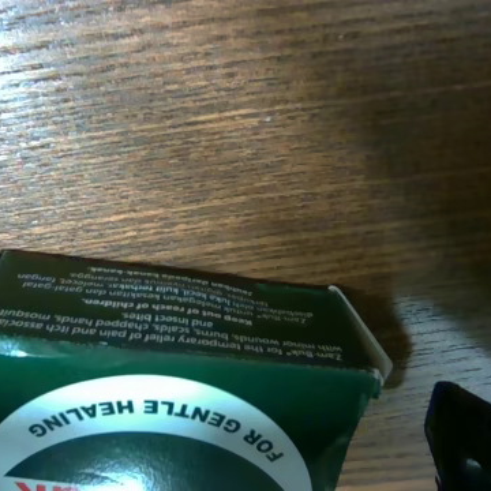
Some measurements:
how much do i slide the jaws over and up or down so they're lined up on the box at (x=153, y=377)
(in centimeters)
You'd go 0.8 centimeters to the left and 2.6 centimeters up.
